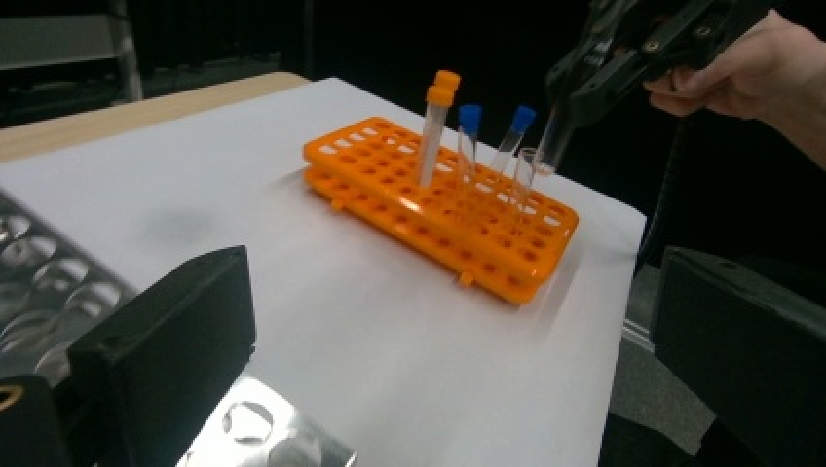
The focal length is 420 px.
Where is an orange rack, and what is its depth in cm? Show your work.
Position in the image: (499, 242)
Edges: (309, 142), (556, 266)
Size in pixels = sqrt((556 - 309)**2 + (266 - 142)**2) = 276 px
Real size ~ 24.3 cm
Depth = focal length * real size / size in pixels = 420 * 24.3 / 276 = 37.0 cm
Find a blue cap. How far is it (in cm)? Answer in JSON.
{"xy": [523, 117], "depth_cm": 35.8}
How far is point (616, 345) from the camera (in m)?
0.340
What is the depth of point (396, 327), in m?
0.306
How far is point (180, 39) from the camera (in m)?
1.931
